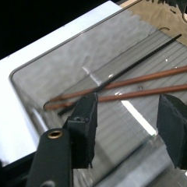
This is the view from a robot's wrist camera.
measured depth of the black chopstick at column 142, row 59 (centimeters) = 26.7
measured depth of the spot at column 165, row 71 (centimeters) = 24.1
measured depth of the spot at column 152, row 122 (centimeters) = 20.7
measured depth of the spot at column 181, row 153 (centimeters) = 6.9
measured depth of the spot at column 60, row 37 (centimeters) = 34.6
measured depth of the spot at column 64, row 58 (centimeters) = 22.9
